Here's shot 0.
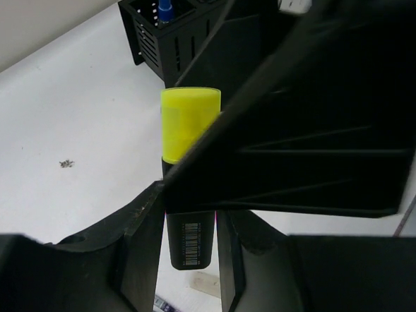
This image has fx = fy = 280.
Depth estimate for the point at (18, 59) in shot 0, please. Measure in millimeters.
530

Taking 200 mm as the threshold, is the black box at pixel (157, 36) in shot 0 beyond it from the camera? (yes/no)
yes

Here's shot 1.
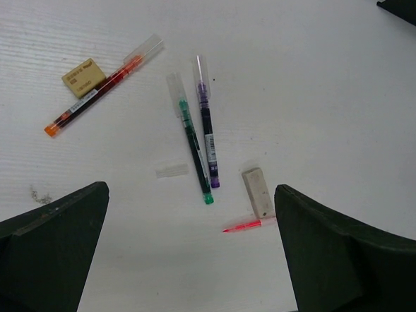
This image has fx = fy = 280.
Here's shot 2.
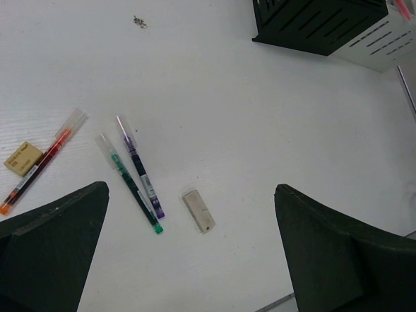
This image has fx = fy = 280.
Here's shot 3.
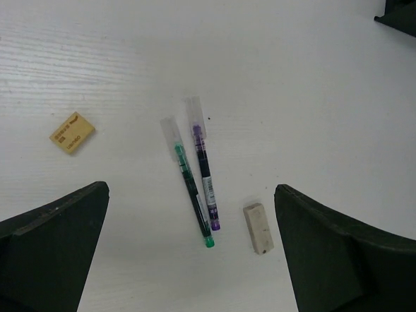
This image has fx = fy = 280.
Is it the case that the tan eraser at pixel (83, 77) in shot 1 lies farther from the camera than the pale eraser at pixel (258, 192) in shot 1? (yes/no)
no

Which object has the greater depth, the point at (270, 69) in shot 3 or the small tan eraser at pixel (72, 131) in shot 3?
point at (270, 69) in shot 3

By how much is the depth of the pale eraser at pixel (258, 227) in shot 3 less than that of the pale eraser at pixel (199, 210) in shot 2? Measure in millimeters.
58

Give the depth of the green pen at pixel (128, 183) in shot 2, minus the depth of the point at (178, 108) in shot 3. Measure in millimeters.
55

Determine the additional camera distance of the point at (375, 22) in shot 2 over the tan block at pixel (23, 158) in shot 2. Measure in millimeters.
195

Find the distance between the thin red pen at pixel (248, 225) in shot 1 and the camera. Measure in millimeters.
312

